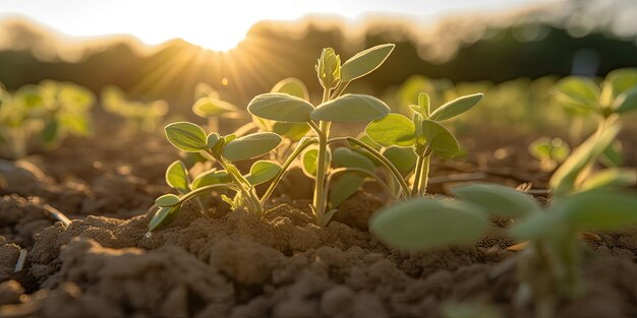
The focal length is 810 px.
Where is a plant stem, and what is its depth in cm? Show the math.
Position in the image: (321, 173)
Edge pixels: (319, 224), (324, 121)
Size in pixels = sqrt((324 - 319)^2 + (224 - 121)^2) = 103 px
Physical size ≈ 7.0 cm
Depth = focal length * physical size / size in pixels = 810 * 7.0 / 103 = 55.0 cm
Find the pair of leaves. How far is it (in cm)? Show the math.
Position in the image: (322, 113)
Edge pixels: (247, 107), (389, 110)
Size in pixels = sqrt((389 - 247)^2 + (110 - 107)^2) = 142 px
Physical size ≈ 8.0 cm
Depth = focal length * physical size / size in pixels = 810 * 8.0 / 142 = 45.6 cm
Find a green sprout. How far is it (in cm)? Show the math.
Position in the image: (327, 111)
Edge pixels: (314, 216), (365, 50)
Size in pixels = sqrt((365 - 314)^2 + (216 - 50)^2) = 174 px
Physical size ≈ 10.3 cm
Depth = focal length * physical size / size in pixels = 810 * 10.3 / 174 = 47.9 cm
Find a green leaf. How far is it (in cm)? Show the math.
Position in the image: (428, 224)
Edge pixels: (370, 226), (489, 223)
Size in pixels = sqrt((489 - 370)^2 + (226 - 223)^2) = 119 px
Physical size ≈ 5.5 cm
Depth = focal length * physical size / size in pixels = 810 * 5.5 / 119 = 37.4 cm
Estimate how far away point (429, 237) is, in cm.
37.2
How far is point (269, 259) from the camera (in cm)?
48.3
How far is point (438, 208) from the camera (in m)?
0.378
